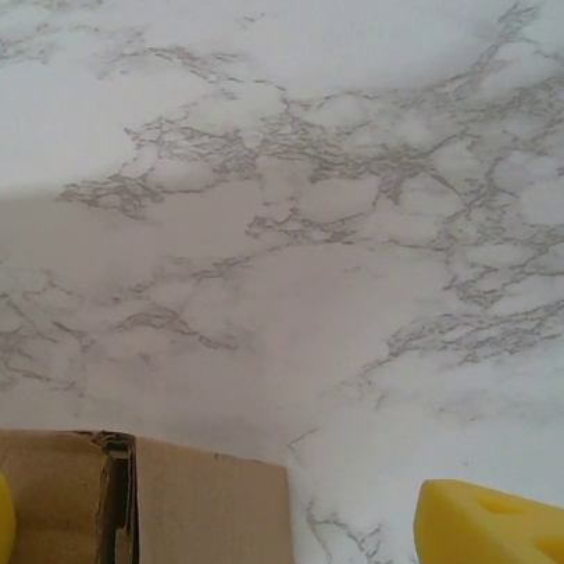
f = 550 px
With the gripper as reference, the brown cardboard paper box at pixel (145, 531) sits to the left.
